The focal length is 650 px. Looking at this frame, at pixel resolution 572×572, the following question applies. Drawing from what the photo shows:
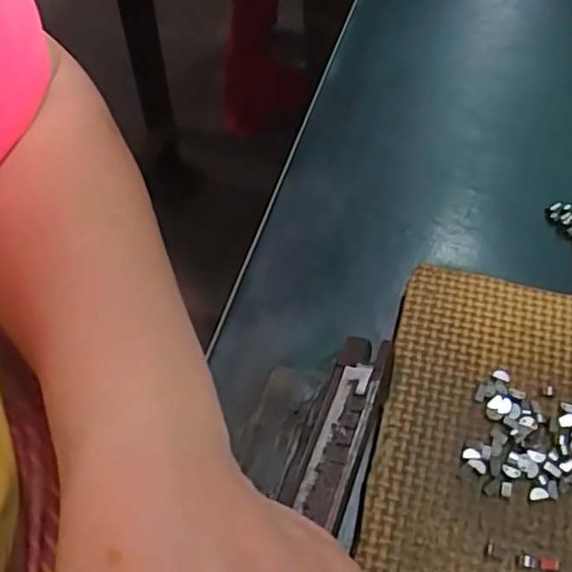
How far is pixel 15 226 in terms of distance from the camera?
240 mm

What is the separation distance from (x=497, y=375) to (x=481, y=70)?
0.198 meters

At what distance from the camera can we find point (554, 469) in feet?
0.784

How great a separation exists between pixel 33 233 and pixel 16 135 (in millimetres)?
44

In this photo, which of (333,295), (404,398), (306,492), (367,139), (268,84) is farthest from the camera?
(268,84)

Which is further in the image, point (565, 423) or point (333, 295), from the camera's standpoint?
point (333, 295)

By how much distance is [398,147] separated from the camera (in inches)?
13.22

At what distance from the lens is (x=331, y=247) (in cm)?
30.7

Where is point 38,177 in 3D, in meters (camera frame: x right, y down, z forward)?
(-0.098, -0.043, 0.256)

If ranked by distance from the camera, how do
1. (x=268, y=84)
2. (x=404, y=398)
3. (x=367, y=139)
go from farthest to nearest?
1. (x=268, y=84)
2. (x=367, y=139)
3. (x=404, y=398)

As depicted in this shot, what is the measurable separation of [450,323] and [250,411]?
90mm

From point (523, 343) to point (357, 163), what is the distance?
123mm

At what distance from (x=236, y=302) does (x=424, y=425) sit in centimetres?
9.7

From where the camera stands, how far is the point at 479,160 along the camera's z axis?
334 mm

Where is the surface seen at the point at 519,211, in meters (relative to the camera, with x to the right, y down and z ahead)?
(0.116, -0.037, 0.320)

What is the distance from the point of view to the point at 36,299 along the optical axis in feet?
0.754

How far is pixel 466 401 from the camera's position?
0.255 meters

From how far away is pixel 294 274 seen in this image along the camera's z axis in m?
0.298

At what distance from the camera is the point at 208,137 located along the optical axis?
45.14 inches

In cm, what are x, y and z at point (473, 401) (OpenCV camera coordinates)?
(7.2, 4.4, 25.4)

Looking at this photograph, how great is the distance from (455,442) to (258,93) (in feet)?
3.845

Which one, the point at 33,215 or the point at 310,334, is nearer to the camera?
the point at 33,215
